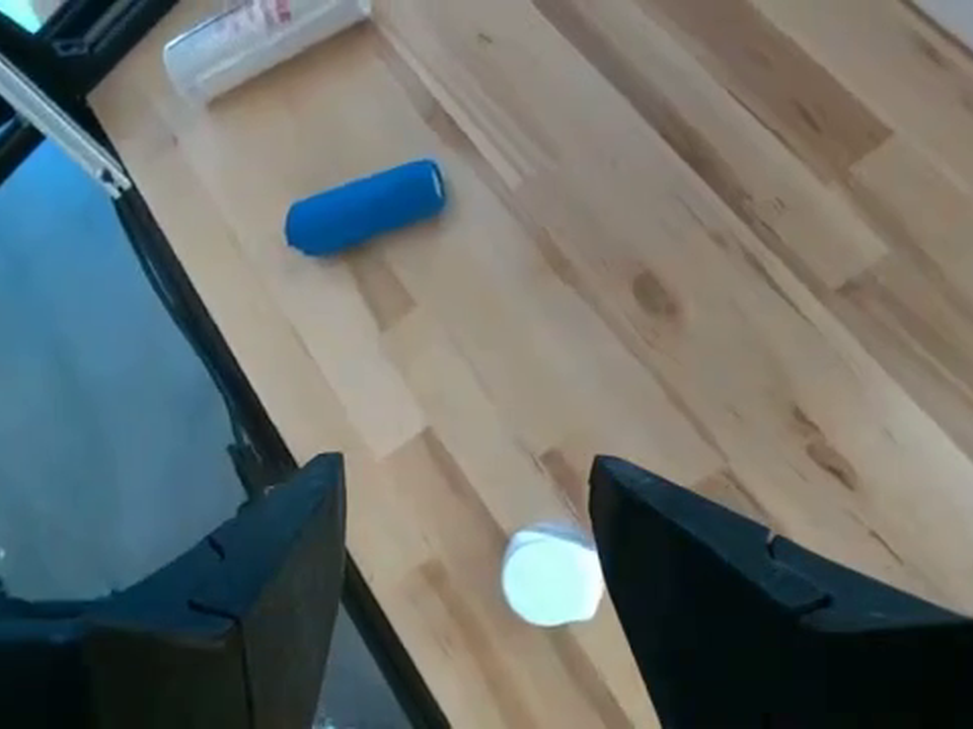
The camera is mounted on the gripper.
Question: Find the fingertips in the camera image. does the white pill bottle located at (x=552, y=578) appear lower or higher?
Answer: In the camera image, the white pill bottle located at (x=552, y=578) appears lower than the fingertips.

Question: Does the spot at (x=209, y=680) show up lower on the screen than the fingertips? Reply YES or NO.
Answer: YES.

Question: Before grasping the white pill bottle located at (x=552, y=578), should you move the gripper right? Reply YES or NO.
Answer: YES

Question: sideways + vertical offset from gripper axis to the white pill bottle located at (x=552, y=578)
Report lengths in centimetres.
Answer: It's 5.6 centimetres right and 14.8 centimetres down.

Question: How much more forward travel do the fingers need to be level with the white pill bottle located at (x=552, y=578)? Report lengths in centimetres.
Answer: 16.0 centimetres ahead.

